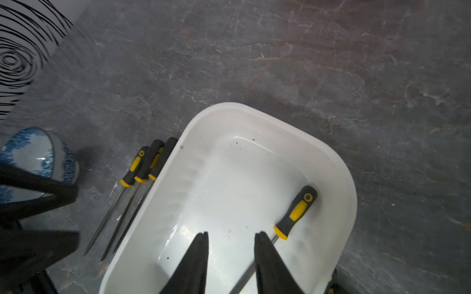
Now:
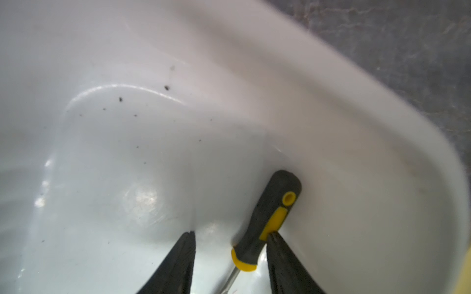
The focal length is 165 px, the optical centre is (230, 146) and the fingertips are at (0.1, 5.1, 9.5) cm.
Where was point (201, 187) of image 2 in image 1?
[262, 185]
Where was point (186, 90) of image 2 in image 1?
[260, 141]
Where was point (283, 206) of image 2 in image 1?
[304, 201]
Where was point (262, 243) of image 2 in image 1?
[293, 222]
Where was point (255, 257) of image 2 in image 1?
[287, 231]
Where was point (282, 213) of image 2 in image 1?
[304, 204]
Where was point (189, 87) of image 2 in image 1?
[261, 140]
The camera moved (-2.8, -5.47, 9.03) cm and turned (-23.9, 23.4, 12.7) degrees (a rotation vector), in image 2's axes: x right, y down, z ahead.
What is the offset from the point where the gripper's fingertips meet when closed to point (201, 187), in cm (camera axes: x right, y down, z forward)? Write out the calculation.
Same point in image 1: (262, 185)
Lens distortion: small
Without the rotation = (262, 185) rotated by (23.9, -23.4, -12.7) degrees = (193, 114)
Disparity in y = 114 - 187 = -73 px
Pixels from centre = 114 - 146 = -32 px
Depth = (focal length × move down - pixels from centre × move ahead) / disparity = (165 × (-5.47) - (-32) × 9.03) / (-73) = (-902.55 - (-288.96)) / (-73) = -613.59 / (-73) = 8.4 cm
Right of the camera = (x - centre x) × depth / focal length = (201 - 230) × 8.4 / 165 = -1.5 cm
Down from the camera = (y - centre y) × depth / focal length = (187 - 146) × 8.4 / 165 = 2.1 cm
Offset = (right, down, depth) - fingertips = (-1.5, 2.1, 8.4) - (0.1, 5.1, 9.5) = (-1.6, -3.0, -1.1) cm
Between the fingers? no
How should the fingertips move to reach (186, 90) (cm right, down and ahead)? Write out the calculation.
Same point in image 1: (260, 141)
Lens distortion: small
Without the rotation = (260, 141) rotated by (23.9, -23.4, -12.7) degrees = (180, 66)
Disparity in y = 66 - 90 = -24 px
Pixels from centre = 66 - 146 = -80 px
Depth = (focal length × move down - pixels from centre × move ahead) / disparity = (165 × (-5.47) - (-80) × 9.03) / (-24) = (-902.55 - (-722.4)) / (-24) = -180.15 / (-24) = 7.5 cm
Right of the camera ≈ -2.0 cm
Down from the camera ≈ -2.4 cm
Offset = (right, down, depth) - fingertips = (-2.0, -2.4, 7.5) - (0.1, 5.1, 9.5) = (-2.1, -7.5, -2.0) cm
Between the fingers? no
